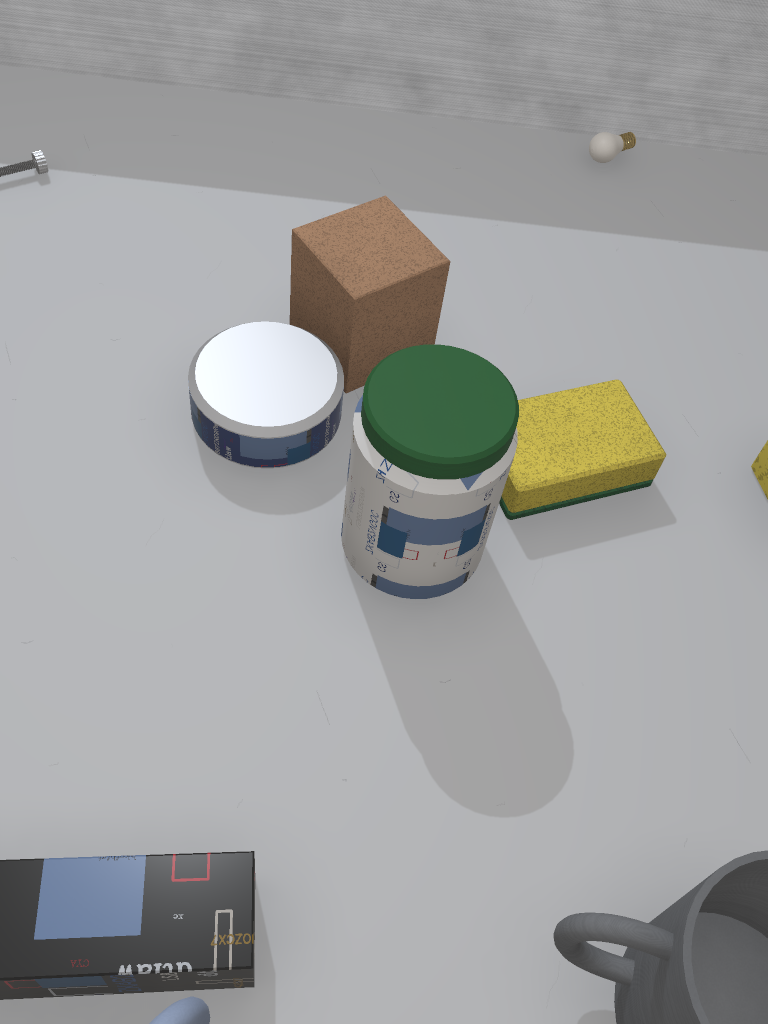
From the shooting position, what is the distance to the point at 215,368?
54.9 cm

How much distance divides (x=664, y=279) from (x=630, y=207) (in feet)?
0.244

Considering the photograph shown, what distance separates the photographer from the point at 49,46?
40.72 inches

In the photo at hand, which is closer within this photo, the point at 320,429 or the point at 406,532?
the point at 406,532

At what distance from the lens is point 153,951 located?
376 mm

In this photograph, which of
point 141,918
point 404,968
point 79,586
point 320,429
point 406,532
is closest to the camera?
point 141,918

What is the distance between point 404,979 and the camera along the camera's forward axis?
1.360ft

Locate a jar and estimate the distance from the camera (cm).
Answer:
(427, 469), 42.9 cm

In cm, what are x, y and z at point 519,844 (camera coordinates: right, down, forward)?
(6.0, 14.8, 45.1)

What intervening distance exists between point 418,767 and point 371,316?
0.241m

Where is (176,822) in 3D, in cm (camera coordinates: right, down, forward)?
(-9.1, 13.6, 44.2)

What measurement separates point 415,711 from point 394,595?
0.061m

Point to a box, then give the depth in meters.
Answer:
(366, 285), 0.538 meters

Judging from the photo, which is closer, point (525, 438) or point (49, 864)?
point (49, 864)

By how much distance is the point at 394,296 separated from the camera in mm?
550

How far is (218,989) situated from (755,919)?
0.226m

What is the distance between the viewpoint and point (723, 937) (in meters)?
0.432

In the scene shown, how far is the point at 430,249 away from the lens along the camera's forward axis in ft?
1.835

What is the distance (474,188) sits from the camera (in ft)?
2.346
